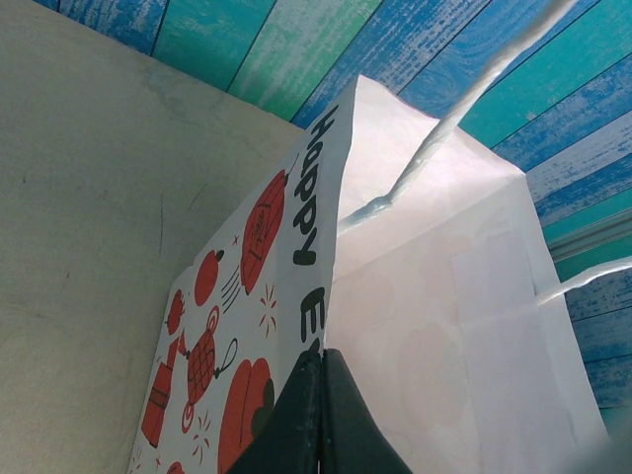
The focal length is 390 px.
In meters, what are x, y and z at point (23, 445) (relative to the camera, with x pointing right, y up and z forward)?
(-0.190, -0.134, 0.246)

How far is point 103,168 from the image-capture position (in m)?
0.350

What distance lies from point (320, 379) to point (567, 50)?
21.20 inches

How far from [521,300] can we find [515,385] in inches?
1.51

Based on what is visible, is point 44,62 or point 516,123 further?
point 516,123

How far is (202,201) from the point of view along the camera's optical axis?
0.394 m

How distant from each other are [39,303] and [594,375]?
87.0 cm

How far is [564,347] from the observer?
0.161 metres

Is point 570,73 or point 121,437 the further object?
point 570,73

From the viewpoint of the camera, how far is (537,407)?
0.160m

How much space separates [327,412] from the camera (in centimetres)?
6.6

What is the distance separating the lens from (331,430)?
6.0 centimetres

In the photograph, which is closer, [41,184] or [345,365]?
[345,365]

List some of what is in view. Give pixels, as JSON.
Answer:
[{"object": "paper bag", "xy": [444, 326]}]

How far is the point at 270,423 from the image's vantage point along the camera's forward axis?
0.062 metres

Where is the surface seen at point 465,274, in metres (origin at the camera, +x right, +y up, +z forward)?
(0.077, -0.019, 0.201)

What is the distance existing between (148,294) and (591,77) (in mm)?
571

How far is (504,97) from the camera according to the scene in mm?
509
